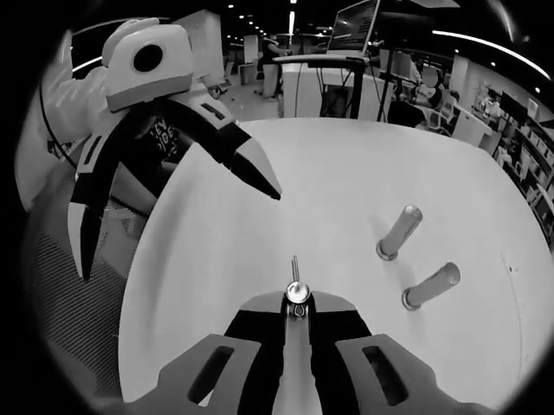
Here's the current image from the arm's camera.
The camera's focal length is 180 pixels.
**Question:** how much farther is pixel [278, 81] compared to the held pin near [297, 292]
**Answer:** 2821mm

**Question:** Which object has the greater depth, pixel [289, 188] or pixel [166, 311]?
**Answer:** pixel [289, 188]

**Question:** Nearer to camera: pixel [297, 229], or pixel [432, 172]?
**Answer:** pixel [297, 229]

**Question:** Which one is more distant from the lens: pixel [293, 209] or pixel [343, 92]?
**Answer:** pixel [343, 92]

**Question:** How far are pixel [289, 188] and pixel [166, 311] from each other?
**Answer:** 211mm

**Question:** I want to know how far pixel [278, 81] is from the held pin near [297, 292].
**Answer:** 3829mm

